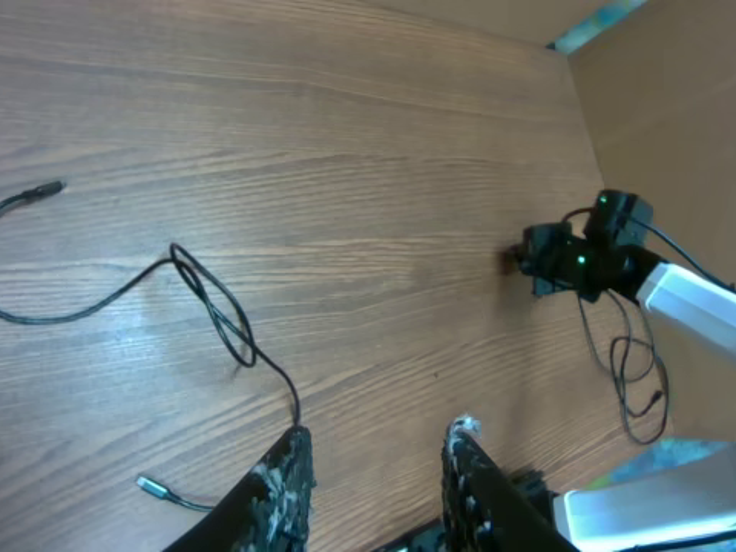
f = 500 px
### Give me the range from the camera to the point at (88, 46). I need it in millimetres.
It's 538 mm away.

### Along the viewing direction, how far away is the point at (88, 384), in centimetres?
I'd estimate 46.6 cm.

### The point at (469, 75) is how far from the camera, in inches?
It's 33.9 in away.

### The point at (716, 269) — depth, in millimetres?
It's about 858 mm away.

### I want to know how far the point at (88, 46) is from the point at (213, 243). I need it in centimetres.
Roughly 24.6 cm.

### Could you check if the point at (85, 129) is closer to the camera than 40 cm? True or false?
False.

